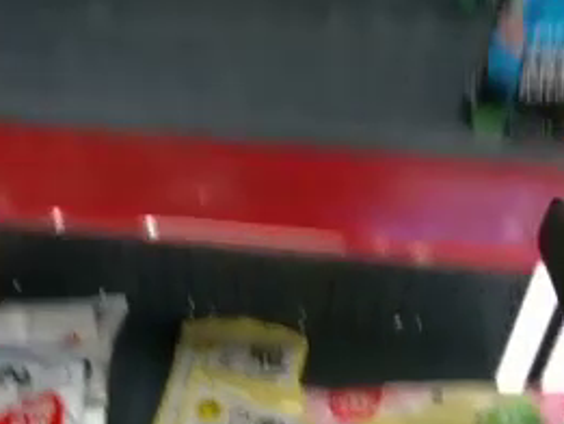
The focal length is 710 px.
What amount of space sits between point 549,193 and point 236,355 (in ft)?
1.586

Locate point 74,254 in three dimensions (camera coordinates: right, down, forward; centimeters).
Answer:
(-21.7, 4.6, 72.7)

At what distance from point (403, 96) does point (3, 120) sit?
174 millimetres

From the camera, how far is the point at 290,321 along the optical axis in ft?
2.507

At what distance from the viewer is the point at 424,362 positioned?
2.482 feet

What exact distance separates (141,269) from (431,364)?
319 mm

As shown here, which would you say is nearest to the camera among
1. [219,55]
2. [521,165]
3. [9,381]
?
[521,165]

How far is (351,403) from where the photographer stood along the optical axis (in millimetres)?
475

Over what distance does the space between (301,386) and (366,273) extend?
0.130m

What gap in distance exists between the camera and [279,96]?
1.054 feet

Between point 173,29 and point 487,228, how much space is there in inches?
7.94

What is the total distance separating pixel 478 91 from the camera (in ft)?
0.943

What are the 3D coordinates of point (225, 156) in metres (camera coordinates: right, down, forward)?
(-0.022, -0.021, 0.284)

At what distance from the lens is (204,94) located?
320 mm

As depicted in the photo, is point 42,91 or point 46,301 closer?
point 42,91

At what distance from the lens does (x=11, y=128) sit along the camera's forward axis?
283 millimetres

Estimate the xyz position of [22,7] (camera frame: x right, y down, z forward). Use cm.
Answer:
(-15.2, -12.0, 41.2)

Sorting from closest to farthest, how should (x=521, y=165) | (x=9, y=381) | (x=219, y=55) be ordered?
(x=521, y=165) < (x=219, y=55) < (x=9, y=381)

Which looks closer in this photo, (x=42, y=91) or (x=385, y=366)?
(x=42, y=91)

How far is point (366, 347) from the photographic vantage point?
2.519ft

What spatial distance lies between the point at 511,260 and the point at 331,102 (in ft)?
0.326

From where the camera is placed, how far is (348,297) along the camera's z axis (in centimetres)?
74.2
